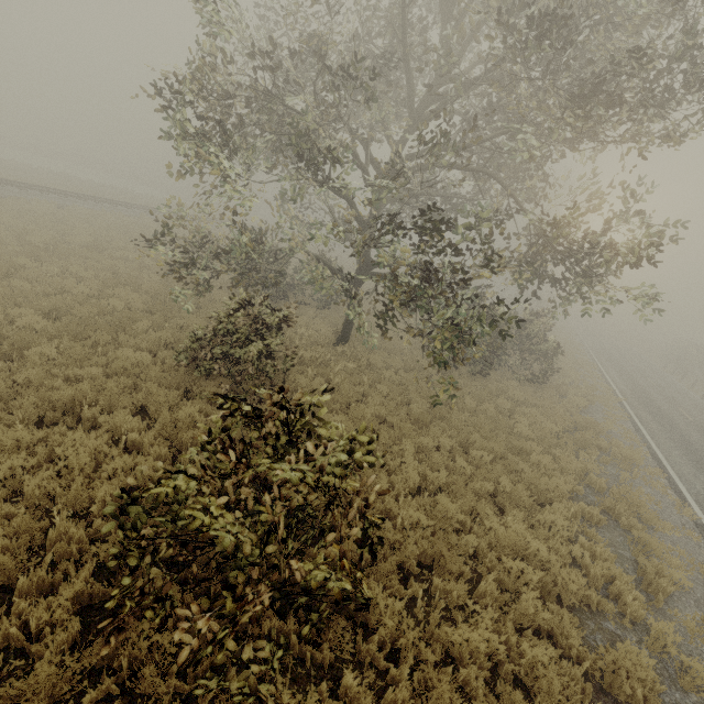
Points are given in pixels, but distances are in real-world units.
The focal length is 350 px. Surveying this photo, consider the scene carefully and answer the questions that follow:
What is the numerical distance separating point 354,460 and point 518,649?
13.2ft

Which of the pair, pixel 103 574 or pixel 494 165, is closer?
pixel 103 574

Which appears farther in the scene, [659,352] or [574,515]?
[659,352]

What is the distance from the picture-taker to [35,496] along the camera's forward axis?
17.1 feet

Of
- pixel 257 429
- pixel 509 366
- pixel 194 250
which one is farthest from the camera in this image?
pixel 509 366

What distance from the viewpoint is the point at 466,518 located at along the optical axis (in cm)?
725

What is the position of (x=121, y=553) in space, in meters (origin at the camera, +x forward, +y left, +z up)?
(4.96, 3.25, -2.84)

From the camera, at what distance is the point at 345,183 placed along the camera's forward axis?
25.3ft

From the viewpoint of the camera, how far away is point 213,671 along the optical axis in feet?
13.4

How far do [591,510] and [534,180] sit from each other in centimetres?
898

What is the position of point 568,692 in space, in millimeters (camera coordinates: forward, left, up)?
(4848, -2977, -4689)

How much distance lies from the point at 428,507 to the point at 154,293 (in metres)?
12.3

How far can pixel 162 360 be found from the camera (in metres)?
9.58

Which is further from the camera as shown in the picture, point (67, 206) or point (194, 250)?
point (67, 206)

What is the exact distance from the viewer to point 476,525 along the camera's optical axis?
7340 mm

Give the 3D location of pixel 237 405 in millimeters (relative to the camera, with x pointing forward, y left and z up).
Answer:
(4293, 1402, -651)

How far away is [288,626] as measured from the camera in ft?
14.5

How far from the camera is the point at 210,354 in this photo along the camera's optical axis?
8.68 m

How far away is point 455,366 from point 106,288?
1337 cm

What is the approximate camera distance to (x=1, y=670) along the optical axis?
11.8 feet

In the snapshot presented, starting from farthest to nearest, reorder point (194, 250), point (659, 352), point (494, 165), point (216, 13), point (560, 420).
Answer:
point (659, 352) > point (560, 420) > point (494, 165) > point (194, 250) > point (216, 13)

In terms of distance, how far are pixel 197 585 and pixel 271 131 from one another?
10615mm
